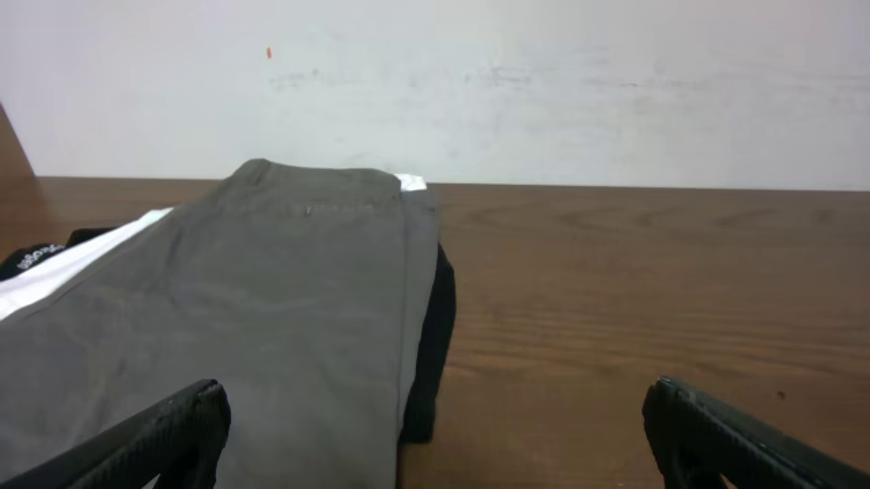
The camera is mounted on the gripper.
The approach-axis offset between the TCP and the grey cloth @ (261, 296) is 21.9 centimetres.
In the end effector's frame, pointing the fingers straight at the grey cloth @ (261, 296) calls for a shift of 13.8 centimetres to the left and 11.5 centimetres down.
